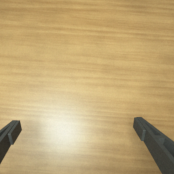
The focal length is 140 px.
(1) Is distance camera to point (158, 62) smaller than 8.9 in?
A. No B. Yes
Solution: B
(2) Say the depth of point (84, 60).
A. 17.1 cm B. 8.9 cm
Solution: A
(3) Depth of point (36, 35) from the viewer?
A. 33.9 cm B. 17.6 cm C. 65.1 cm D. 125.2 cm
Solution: B
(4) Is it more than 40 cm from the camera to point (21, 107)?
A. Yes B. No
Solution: B
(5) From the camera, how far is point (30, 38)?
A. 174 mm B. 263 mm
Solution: A
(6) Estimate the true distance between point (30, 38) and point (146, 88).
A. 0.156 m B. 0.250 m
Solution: A
